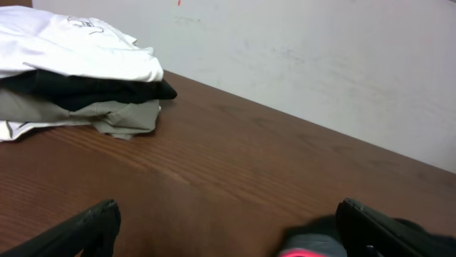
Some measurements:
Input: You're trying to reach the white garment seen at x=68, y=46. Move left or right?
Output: left
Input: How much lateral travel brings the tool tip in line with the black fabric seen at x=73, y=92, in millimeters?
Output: left 192 mm
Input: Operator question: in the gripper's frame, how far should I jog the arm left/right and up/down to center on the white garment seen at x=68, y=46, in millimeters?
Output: left 207 mm, then up 38 mm
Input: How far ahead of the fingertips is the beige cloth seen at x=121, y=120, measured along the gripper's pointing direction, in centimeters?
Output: 22.3 cm
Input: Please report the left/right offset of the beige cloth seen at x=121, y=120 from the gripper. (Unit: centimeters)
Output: left 15.1 cm
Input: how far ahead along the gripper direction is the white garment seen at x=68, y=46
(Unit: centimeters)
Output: 24.0 cm
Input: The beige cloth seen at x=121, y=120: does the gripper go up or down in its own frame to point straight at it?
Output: down
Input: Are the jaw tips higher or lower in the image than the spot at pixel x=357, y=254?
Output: higher
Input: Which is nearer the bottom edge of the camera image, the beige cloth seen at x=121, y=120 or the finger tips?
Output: the finger tips
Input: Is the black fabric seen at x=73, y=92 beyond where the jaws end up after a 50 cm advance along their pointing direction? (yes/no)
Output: no
